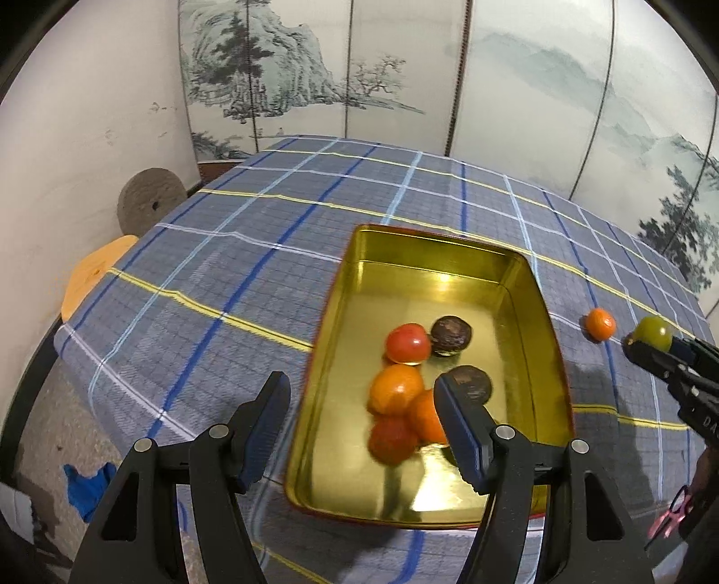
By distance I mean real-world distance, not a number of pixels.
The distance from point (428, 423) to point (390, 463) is 4.8 cm.
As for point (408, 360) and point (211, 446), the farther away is point (408, 360).
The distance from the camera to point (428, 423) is 14.1 cm.
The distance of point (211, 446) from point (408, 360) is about 15.5 cm.
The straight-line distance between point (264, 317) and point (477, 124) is 89.9 cm.
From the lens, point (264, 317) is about 23.7 cm away.
